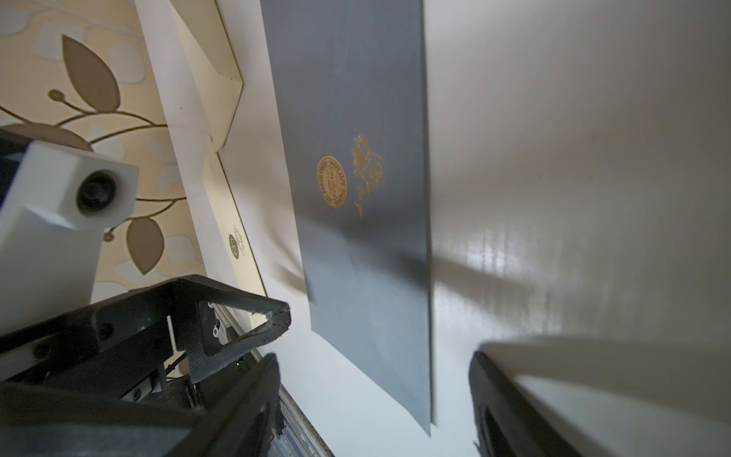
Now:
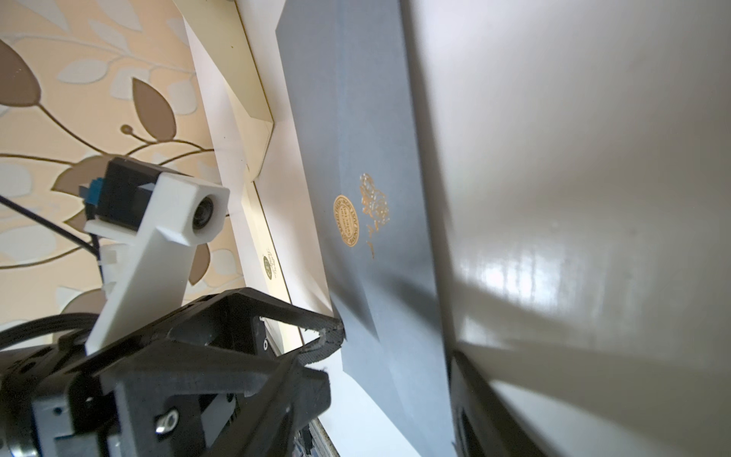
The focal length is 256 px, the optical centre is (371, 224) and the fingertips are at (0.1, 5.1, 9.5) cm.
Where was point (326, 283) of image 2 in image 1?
[298, 250]
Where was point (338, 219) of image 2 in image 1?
[322, 180]
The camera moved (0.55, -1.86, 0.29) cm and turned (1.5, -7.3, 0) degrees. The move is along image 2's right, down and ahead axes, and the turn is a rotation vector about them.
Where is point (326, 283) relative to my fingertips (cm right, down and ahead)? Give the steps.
Same point in image 1: (298, 250)
Lens distortion: small
Corrected for the turn = (298, 250) rotated by (-1.5, 7.3, 0) degrees = (332, 256)
Parallax in y = 256 − 283 = -27 px
Pixels from centre = 256 − 224 = 32 px
Depth = (focal length × move down − pixels from centre × move ahead) ÷ parallax = (256 × (-1.86) − 32 × 0.29) ÷ (-27) = (-476.16 − 9.28) ÷ (-27) = -485.44 ÷ (-27) = 18.0 cm
Right of the camera ≈ -3.1 cm
Down from the camera ≈ 3.9 cm
Offset = (right, down, depth) − fingertips = (-3.1, 3.9, 18.0) − (0.1, 5.1, 9.5) = (-3.2, -1.2, 8.5) cm
Between the fingers? no
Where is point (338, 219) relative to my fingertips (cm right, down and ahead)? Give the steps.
Same point in image 1: (322, 180)
Lens distortion: small
Corrected for the turn = (322, 180) rotated by (-1.5, 7.3, 0) degrees = (355, 188)
Parallax in y = 188 − 219 = -31 px
Pixels from centre = 188 − 224 = -36 px
Depth = (focal length × move down − pixels from centre × move ahead) ÷ parallax = (256 × (-1.86) − (-36) × 0.29) ÷ (-31) = (-476.16 − (-10.44)) ÷ (-31) = -465.72 ÷ (-31) = 15.0 cm
Right of the camera = (x − centre x) × depth ÷ focal length = (338 − 371) × 15.0 ÷ 256 = -1.9 cm
Down from the camera = (y − centre y) × depth ÷ focal length = (219 − 224) × 15.0 ÷ 256 = -0.3 cm
Offset = (right, down, depth) − fingertips = (-1.9, -0.3, 15.0) − (0.1, 5.1, 9.5) = (-2.0, -5.4, 5.5) cm
Between the fingers? no
